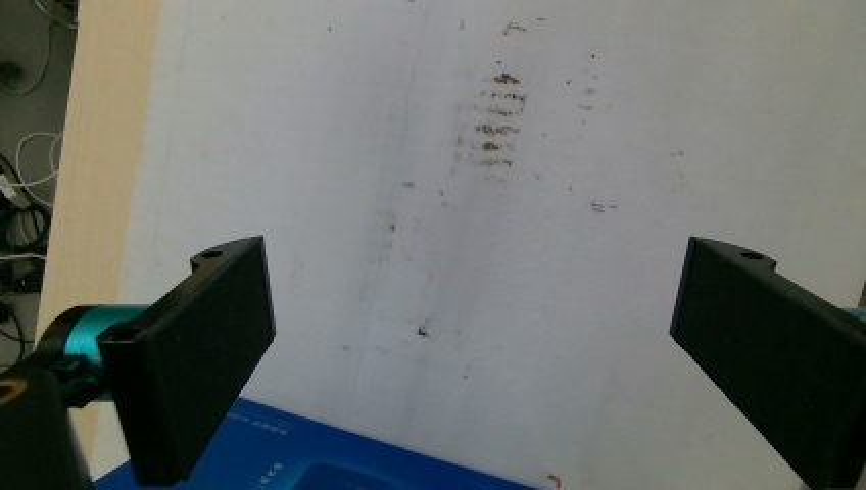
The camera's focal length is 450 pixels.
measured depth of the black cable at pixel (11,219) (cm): 119
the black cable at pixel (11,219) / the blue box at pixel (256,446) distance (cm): 139
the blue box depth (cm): 28
